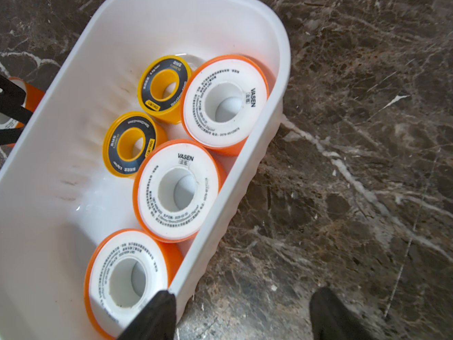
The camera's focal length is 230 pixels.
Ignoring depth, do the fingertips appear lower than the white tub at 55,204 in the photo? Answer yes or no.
Yes.
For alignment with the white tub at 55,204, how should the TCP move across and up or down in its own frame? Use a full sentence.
In the tool frame, pointing the fingers straight at the white tub at 55,204 calls for a shift of 0.168 meters left and 0.029 meters down.
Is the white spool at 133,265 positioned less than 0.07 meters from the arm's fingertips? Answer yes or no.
No
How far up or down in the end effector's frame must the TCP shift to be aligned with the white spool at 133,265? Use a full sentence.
The TCP, moving up or down in the end effector's frame to center on the white spool at 133,265, needs to go 0.056 meters down.
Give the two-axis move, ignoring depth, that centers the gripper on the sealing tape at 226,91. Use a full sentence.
For a straight-on approach to the sealing tape at 226,91, shift the end effector 0.014 meters left and 0.058 meters up.
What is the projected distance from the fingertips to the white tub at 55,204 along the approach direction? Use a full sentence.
The axial distance from the jaws to the white tub at 55,204 is 0.106 meters.
